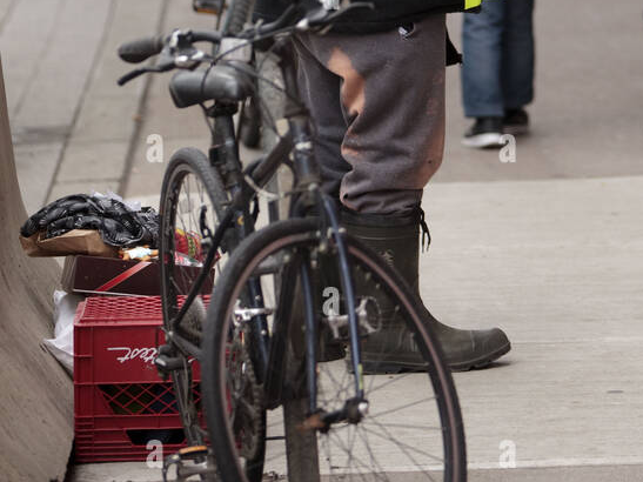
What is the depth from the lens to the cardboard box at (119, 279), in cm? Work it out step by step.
Edges: (61, 276), (190, 282)
Actual span across the line of sight ≈ 32.3 cm
Apparent span = √((190 - 61)² + (282 - 276)²) = 129 px
Focal length ≈ 2290 px
Depth = focal length · actual span / apparent span = 2290 · 32.3 / 129 = 573.4 cm
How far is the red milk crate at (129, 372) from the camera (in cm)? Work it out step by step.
Edges: (121, 294), (127, 462)
Actual span across the line of sight ≈ 38.4 cm
Apparent span = √((127 - 121)² + (462 - 294)²) = 168 px
Depth = focal length · actual span / apparent span = 2290 · 38.4 / 168 = 523.4 cm
